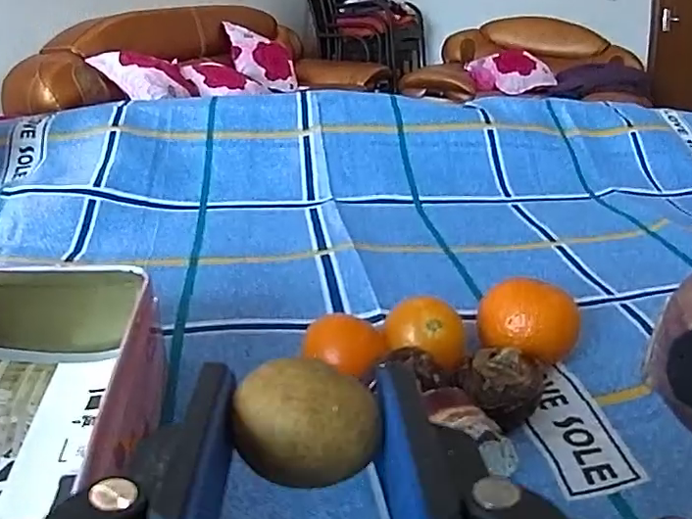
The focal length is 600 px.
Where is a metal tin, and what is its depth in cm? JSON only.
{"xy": [107, 312], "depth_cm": 24.5}
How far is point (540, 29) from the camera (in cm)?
357.8
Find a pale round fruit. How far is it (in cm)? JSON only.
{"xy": [309, 423], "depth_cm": 10.1}
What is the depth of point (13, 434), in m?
0.203
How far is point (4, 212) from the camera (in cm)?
38.2
